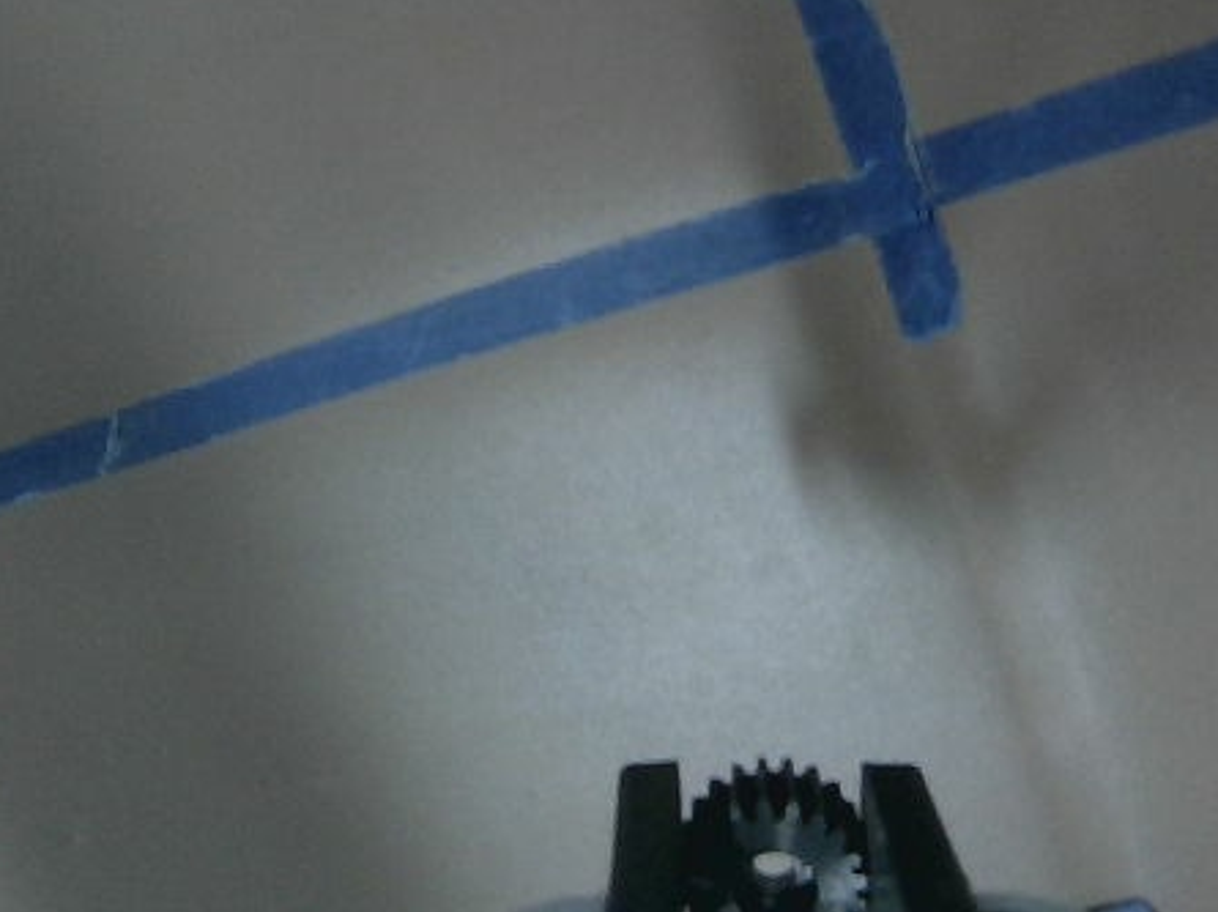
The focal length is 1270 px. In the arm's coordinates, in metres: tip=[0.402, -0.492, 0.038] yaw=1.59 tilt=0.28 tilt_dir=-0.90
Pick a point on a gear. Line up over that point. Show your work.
Gear: pixel (775, 839)
Going straight down, the gripper lands at: (769, 844)
Offset right in the image ≈ 0.003 m
Offset up in the image ≈ 0.011 m
Image right, in the arm's axes = (cos(yaw), sin(yaw)) = (cos(1.59), sin(1.59)) = (-0.019, 1.000)
Image up, in the arm's axes = (-sin(yaw), cos(yaw)) = (-1.000, -0.019)
Move = offset right × image right + offset up × image up = 0.003 × (-0.019, 1.000) + 0.011 × (-1.000, -0.019) = (-0.011, 0.003) m
Target = tip + move = (0.402, -0.492) + (-0.011, 0.003) = (0.391, -0.489) m
Distance to move = √((-0.011)² + 0.003²) = 0.011 m
Lined up to begin with (within 0.02 m)? 0.011 < 0.02, so yes
